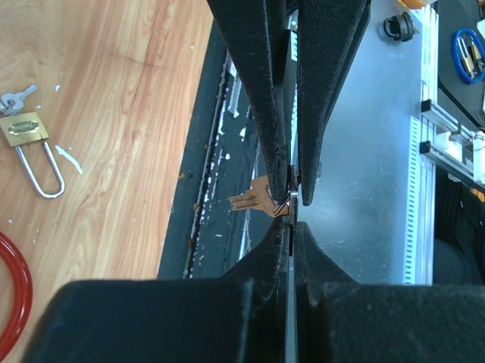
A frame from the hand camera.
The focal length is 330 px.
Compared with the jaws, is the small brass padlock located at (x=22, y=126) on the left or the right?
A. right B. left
B.
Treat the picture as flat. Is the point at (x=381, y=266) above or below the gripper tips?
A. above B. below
B.
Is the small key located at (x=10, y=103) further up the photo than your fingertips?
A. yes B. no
A.
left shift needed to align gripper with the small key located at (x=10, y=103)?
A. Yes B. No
A.
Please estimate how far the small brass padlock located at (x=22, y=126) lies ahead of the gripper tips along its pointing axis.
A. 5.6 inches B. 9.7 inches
A.
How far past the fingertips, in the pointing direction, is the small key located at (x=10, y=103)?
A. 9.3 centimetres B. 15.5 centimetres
B.
